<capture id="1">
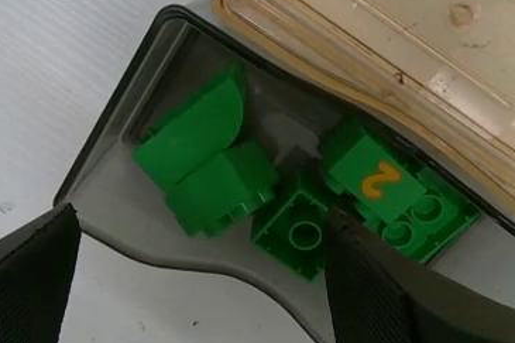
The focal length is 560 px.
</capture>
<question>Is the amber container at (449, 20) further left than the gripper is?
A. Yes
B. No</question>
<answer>B.</answer>
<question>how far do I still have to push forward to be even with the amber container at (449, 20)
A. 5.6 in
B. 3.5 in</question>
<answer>B.</answer>
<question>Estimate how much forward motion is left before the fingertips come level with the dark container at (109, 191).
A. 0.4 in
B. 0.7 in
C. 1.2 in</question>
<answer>C.</answer>
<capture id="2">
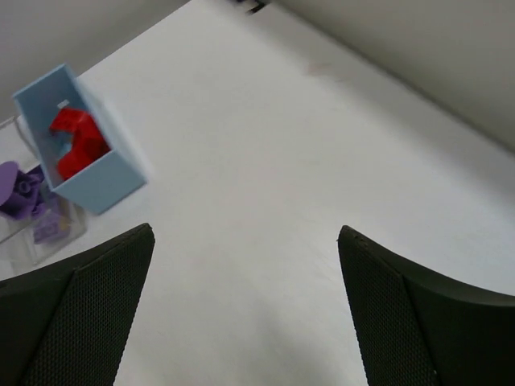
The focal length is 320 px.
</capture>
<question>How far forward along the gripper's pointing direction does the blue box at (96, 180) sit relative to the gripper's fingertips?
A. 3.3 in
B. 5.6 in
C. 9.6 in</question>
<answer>B.</answer>
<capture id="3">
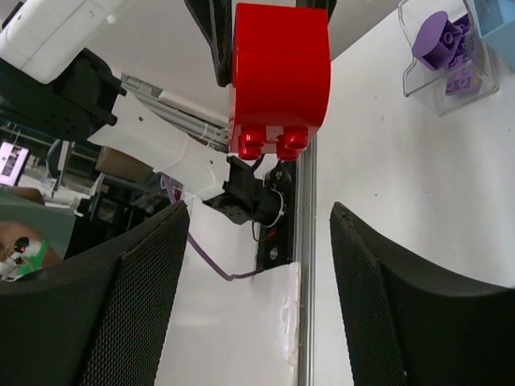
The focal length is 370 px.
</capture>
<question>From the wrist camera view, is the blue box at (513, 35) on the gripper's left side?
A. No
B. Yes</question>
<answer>A.</answer>
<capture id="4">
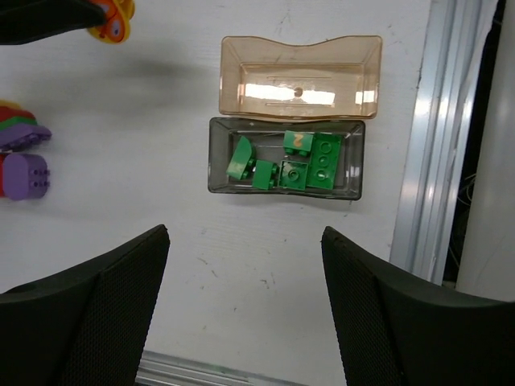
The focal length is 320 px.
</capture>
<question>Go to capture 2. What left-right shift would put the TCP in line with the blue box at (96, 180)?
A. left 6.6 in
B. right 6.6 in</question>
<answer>A.</answer>
